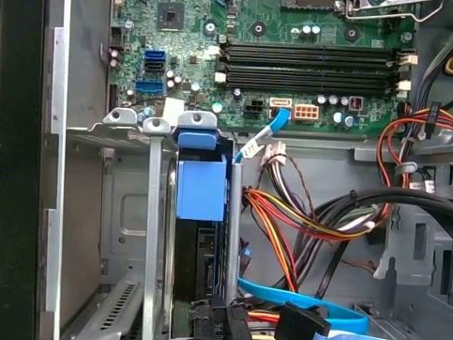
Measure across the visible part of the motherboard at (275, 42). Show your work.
Physical size ≈ 23.6 cm
Opposite edges: (112, 35), (410, 49)
Apparent size = sqrt((410 - 112)^2 + (49 - 35)^2) = 298 px
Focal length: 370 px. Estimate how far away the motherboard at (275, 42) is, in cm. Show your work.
Depth = focal length * physical size / apparent size = 370 * 23.6 / 298 = 29.3 cm
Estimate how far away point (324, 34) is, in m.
0.301
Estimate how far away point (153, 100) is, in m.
0.306
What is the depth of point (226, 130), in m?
0.311
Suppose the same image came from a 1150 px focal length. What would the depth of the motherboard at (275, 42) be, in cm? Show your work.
Depth = focal length * physical size / apparent size = 1150 * 23.6 / 298 = 91.1 cm
